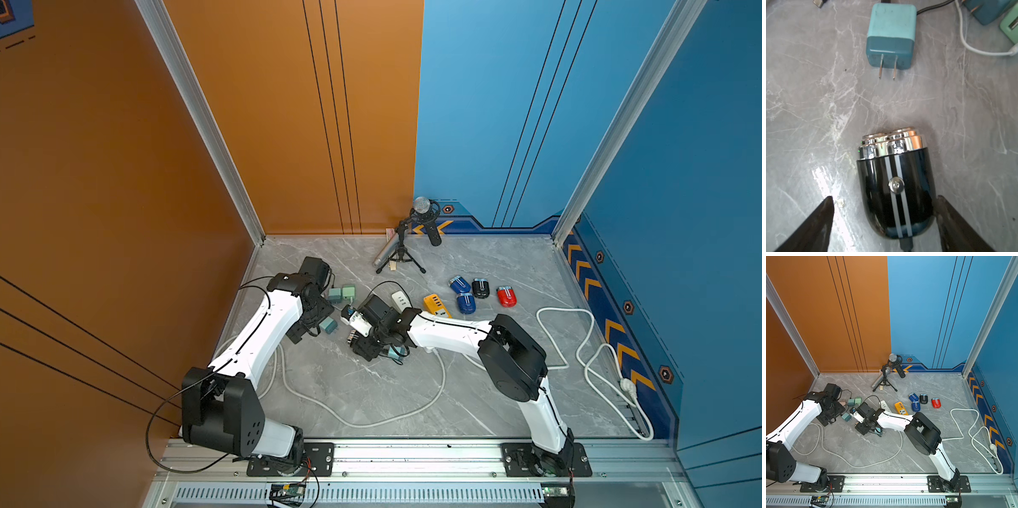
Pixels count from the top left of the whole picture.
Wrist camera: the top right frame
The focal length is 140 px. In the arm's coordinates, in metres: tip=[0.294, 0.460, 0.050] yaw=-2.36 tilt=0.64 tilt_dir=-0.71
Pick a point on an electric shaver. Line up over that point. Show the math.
Electric shaver: at (896, 185)
Where the gripper would land: (885, 203)
Error right in the image ~ 0.008 m
Error up in the image ~ 0.012 m
Image right, in the arm's axes = (cos(yaw), sin(yaw)) = (cos(-2.36), sin(-2.36)) = (-0.710, -0.704)
Image up, in the arm's axes = (-sin(yaw), cos(yaw)) = (0.704, -0.710)
Move = error right * image right + error up * image up = 0.008 * (-0.710, -0.704) + 0.012 * (0.704, -0.710) = (0.003, -0.014) m
New position = tip + move = (0.294, 0.460) + (0.003, -0.014) = (0.297, 0.446) m
Distance to move = sqrt(0.003**2 + (-0.014)**2) = 0.014 m
Lined up to begin with (within 0.02 m)? 0.014 < 0.02, so yes
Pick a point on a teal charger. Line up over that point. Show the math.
Teal charger: at (891, 32)
Where the gripper would land: (885, 203)
Error right in the image ~ 0.004 m
Error up in the image ~ 0.124 m
Image right, in the arm's axes = (cos(yaw), sin(yaw)) = (cos(-2.36), sin(-2.36)) = (-0.710, -0.704)
Image up, in the arm's axes = (-sin(yaw), cos(yaw)) = (0.704, -0.710)
Move = error right * image right + error up * image up = 0.004 * (-0.710, -0.704) + 0.124 * (0.704, -0.710) = (0.084, -0.091) m
New position = tip + move = (0.294, 0.460) + (0.084, -0.091) = (0.378, 0.369) m
Distance to move = sqrt(0.084**2 + (-0.091)**2) = 0.124 m
Lined up to begin with (within 0.02 m)? 0.124 >= 0.02, so no
